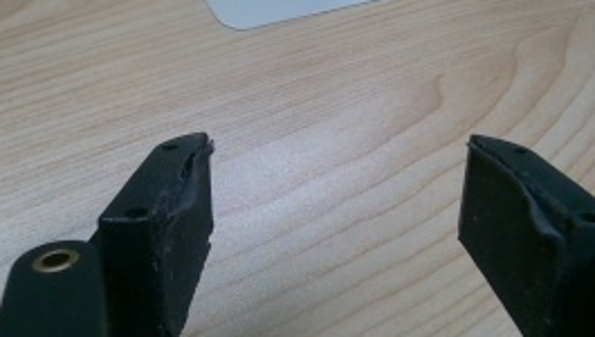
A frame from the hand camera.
The spot at pixel (138, 232) and the spot at pixel (1, 223): which one is nearer to the camera?
(a) the spot at pixel (138, 232)
(b) the spot at pixel (1, 223)
=> (a)
Find which of the spot at pixel (492, 272) and the spot at pixel (212, 106) lies farther from the camera.
(a) the spot at pixel (212, 106)
(b) the spot at pixel (492, 272)
=> (a)
Going by depth from the camera, is the spot at pixel (351, 88) the nearer one relative to the spot at pixel (144, 246)?
(a) No
(b) Yes
=> (a)
i need the depth for the spot at pixel (331, 97)
(a) 6.5 centimeters
(b) 13.0 centimeters
(c) 18.4 centimeters
(d) 9.2 centimeters
=> (c)
Judging from the image, how far is the spot at pixel (212, 106) from the spot at pixel (144, 246)?
(a) 15.2 centimeters
(b) 10.5 centimeters
(c) 21.9 centimeters
(d) 31.7 centimeters
=> (b)
I need the actual distance from the spot at pixel (331, 97) to the spot at pixel (492, 272), not the on-screen one.
(a) 10.7 centimeters
(b) 23.3 centimeters
(c) 5.0 centimeters
=> (a)
